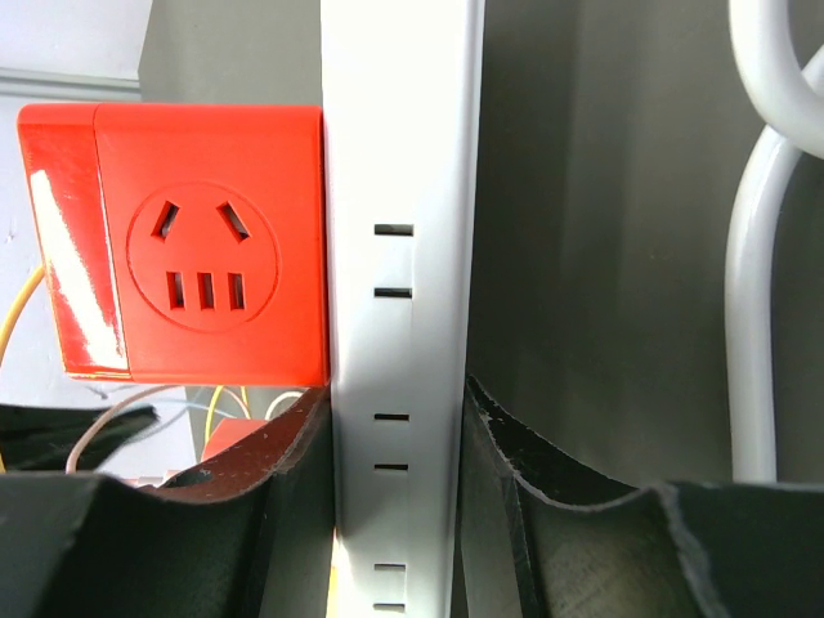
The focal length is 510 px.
[request] What would you say the width of the red adapter at (x=178, y=213) is?
[reply] 0.060 meters
[request] What's the distance to the red adapter at (x=178, y=213) from the camera position?
[reply] 0.102 meters
